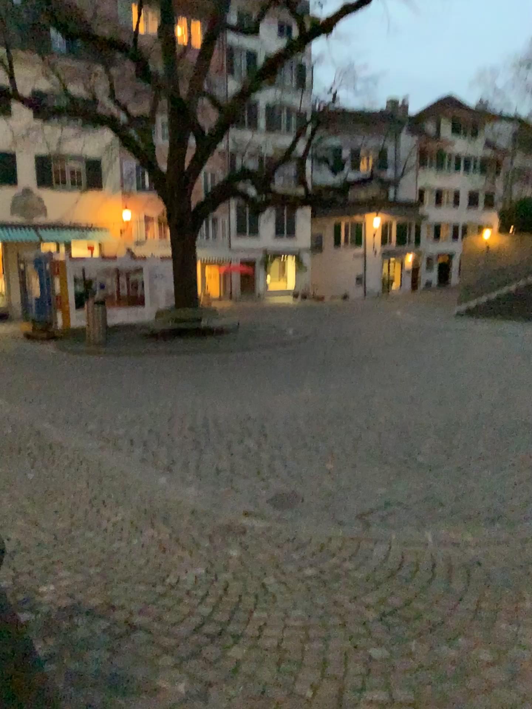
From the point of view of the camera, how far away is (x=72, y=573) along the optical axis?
3.14m

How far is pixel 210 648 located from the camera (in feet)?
7.98

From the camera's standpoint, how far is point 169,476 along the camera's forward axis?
16.3ft

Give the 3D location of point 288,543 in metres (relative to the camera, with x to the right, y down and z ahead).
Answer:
(0.15, 1.23, 3.66)

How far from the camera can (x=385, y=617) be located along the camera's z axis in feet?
9.00

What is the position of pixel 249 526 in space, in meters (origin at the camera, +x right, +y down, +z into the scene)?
(-0.10, 1.21, 3.94)

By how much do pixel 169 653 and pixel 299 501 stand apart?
2119mm

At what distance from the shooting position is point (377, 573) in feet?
10.6

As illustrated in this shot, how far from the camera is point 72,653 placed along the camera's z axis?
2.33 metres

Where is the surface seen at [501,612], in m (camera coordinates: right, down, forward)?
(1.13, 1.27, 2.80)

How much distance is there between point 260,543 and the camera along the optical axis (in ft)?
12.0

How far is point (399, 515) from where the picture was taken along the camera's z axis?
409cm

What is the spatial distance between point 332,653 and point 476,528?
1.78m

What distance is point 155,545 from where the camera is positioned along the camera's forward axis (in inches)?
141
